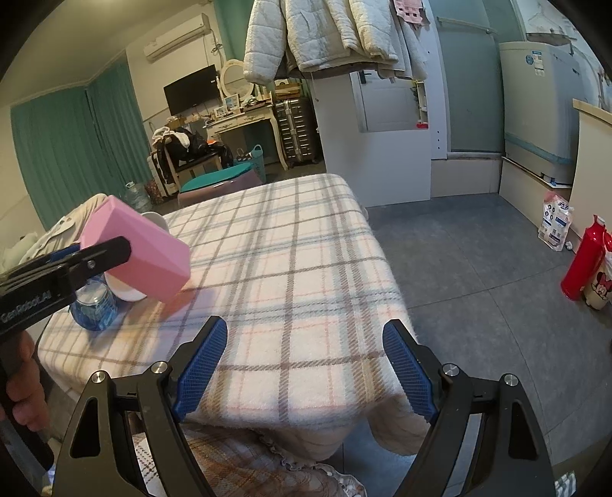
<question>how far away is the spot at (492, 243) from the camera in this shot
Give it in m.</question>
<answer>Somewhere near 0.86 m.</answer>
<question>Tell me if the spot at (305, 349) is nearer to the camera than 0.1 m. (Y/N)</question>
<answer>N.</answer>
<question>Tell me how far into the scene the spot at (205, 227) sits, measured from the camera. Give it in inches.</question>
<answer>Maybe 14 in.</answer>
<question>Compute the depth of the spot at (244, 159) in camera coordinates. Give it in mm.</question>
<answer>That's 1908 mm.</answer>
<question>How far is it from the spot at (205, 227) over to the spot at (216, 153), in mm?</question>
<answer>Approximately 1582 mm.</answer>
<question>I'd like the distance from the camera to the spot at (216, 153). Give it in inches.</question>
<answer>Roughly 64 in from the viewpoint.</answer>
